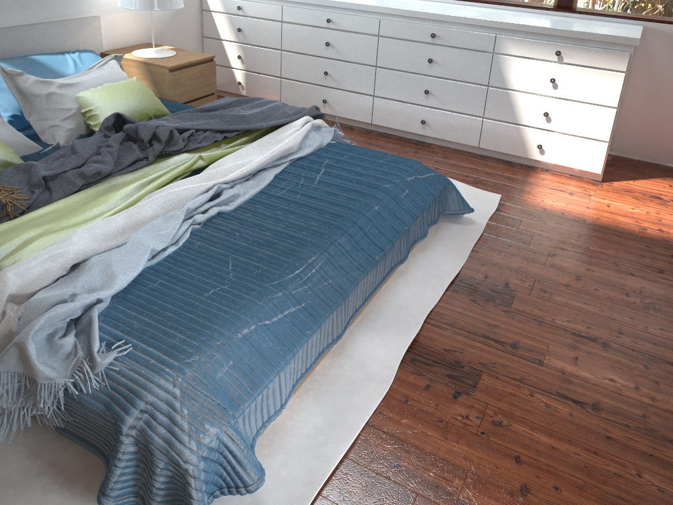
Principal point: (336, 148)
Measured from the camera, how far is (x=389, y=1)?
13.3ft

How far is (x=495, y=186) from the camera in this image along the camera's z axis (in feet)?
11.0

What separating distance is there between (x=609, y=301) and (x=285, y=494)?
1.55 metres

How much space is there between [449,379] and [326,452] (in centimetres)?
51

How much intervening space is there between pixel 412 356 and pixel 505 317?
46 cm

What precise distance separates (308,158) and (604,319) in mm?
1446

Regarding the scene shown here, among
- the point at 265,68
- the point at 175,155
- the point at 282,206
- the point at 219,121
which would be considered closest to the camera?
the point at 282,206

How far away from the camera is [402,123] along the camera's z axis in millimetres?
3982

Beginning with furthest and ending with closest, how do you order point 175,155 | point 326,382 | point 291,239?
1. point 175,155
2. point 291,239
3. point 326,382

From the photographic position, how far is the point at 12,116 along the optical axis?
290 cm

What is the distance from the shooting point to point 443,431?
5.56ft

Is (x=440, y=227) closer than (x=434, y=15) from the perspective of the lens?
Yes

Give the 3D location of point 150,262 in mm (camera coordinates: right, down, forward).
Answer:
(-607, 370, 1869)

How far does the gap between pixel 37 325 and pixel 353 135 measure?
2.79 m

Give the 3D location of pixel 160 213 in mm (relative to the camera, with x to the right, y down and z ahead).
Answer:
(-652, 241, 2127)

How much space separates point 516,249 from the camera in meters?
2.69

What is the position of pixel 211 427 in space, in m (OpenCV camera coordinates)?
(-0.30, 0.67, 1.38)

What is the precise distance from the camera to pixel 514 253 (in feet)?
8.72

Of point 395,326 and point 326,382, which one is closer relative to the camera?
point 326,382

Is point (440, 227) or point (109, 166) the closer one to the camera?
point (109, 166)

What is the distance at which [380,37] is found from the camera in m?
3.88

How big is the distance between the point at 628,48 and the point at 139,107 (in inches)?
106

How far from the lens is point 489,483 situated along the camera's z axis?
1.54 m
